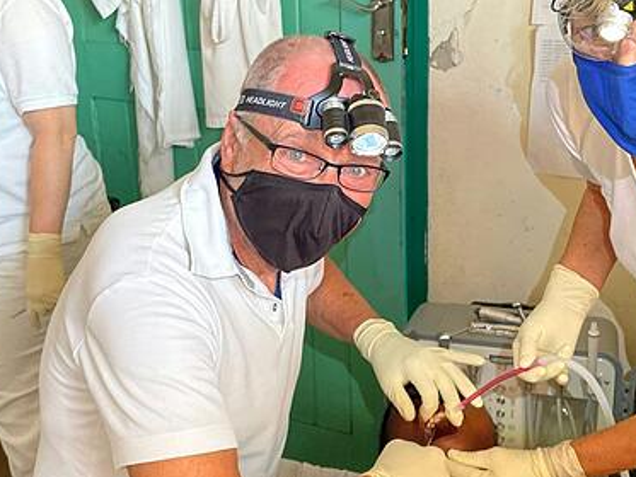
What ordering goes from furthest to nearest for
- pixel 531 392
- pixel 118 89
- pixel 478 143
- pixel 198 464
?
pixel 118 89 → pixel 478 143 → pixel 531 392 → pixel 198 464

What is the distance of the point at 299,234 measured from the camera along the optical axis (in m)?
1.21

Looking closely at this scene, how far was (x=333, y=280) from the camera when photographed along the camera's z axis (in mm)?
1640

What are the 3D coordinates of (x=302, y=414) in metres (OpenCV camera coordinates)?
(-0.04, 0.47, 2.62)

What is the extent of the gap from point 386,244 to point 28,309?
2.77 ft

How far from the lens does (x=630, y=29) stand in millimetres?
1133

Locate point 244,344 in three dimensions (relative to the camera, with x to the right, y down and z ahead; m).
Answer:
(-0.10, 0.14, 1.28)

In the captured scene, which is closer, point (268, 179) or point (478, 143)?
point (268, 179)

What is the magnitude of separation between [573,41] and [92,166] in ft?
4.17

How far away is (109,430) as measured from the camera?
109 centimetres

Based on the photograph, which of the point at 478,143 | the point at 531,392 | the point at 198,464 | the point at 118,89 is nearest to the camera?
the point at 198,464

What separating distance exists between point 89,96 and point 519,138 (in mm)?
1238

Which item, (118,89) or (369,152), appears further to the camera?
(118,89)

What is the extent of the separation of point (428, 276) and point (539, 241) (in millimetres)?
312

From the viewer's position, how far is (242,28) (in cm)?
225

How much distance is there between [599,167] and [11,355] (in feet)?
4.23

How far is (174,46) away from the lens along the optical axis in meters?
2.42

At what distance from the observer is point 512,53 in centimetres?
209

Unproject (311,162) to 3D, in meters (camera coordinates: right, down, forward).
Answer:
(-0.01, -0.09, 1.17)

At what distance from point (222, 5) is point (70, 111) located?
496 millimetres

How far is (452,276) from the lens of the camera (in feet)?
7.73

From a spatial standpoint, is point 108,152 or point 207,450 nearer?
point 207,450

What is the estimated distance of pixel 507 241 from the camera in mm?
2240
